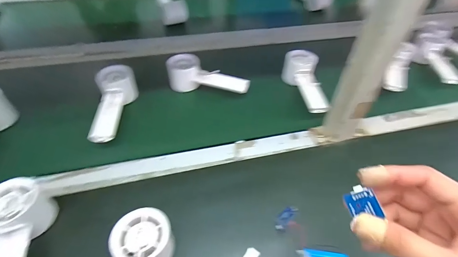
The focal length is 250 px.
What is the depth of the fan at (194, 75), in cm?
50.7
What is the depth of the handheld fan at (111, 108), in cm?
44.8
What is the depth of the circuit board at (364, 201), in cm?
19.2
